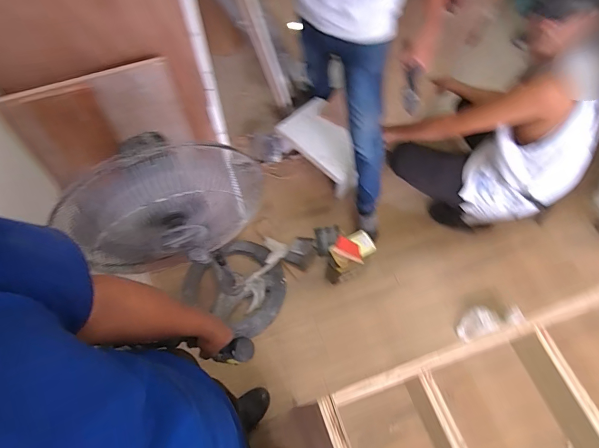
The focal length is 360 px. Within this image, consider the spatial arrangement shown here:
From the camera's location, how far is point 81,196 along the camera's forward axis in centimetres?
60.4

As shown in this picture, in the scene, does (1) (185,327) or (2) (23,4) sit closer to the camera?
(1) (185,327)

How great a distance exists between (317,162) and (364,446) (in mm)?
1121

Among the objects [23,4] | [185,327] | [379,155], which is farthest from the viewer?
[379,155]

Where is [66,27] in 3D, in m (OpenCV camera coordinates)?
(-0.539, -0.454, 0.841)

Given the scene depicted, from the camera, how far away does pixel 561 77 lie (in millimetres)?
1036

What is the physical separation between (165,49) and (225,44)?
1066 millimetres

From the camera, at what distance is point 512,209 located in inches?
52.44

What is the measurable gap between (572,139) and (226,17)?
4.971 feet

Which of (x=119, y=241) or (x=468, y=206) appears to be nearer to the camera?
(x=119, y=241)

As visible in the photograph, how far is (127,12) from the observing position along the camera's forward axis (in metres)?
0.850

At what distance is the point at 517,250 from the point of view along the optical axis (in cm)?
152.4

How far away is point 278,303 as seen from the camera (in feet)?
4.888

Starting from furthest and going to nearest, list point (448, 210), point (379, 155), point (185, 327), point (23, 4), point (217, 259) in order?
point (448, 210) > point (379, 155) > point (217, 259) > point (23, 4) > point (185, 327)

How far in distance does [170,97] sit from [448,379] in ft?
4.415

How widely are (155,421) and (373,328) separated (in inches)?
49.75

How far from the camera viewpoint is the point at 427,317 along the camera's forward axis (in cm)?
149.1

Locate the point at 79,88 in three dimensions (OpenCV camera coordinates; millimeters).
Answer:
(-518, -319, 857)

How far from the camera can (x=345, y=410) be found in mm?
1331

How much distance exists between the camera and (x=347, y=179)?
5.262 ft

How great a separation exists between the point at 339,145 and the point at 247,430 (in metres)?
1.170

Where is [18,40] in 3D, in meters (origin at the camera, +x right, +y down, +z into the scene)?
(-0.633, -0.415, 0.820)

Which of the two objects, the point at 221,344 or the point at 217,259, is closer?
the point at 221,344
